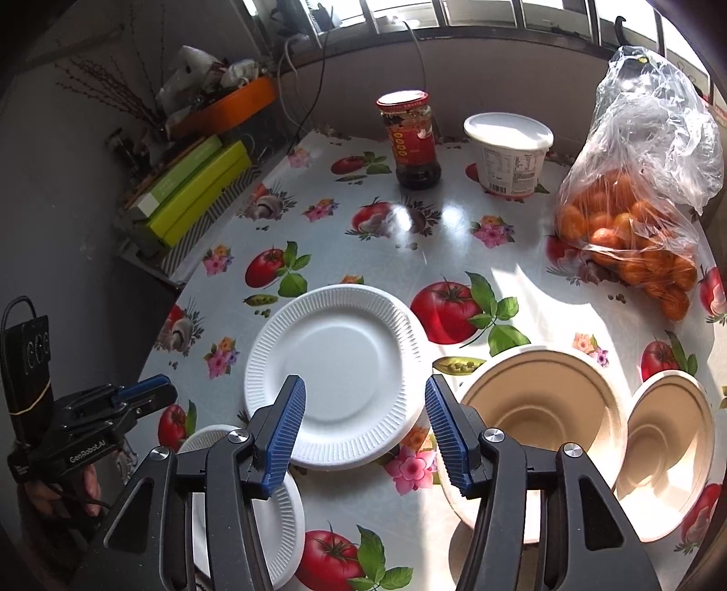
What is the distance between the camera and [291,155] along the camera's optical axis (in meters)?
0.47

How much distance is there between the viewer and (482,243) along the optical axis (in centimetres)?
28.5

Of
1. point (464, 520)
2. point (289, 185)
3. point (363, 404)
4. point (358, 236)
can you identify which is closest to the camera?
point (464, 520)

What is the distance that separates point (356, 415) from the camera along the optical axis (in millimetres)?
223

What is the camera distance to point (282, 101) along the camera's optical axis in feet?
1.74

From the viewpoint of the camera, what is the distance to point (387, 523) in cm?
17.0

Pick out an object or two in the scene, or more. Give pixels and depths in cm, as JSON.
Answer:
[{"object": "white paper plate", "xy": [336, 378], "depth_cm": 24.5}]

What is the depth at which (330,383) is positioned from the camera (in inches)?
9.60

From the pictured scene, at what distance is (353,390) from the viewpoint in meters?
0.24

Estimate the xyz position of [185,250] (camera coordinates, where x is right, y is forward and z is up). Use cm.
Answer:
(-36.1, 47.7, 11.9)

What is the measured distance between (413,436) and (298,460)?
9.5cm

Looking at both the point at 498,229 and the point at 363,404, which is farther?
the point at 498,229

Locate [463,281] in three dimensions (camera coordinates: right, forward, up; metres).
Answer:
(0.100, 0.267, 0.027)

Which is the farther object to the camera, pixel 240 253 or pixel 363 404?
pixel 240 253

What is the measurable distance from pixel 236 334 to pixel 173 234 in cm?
30.7

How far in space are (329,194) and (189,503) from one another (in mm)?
439

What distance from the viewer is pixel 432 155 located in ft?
1.08

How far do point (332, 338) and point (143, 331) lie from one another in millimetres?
1139
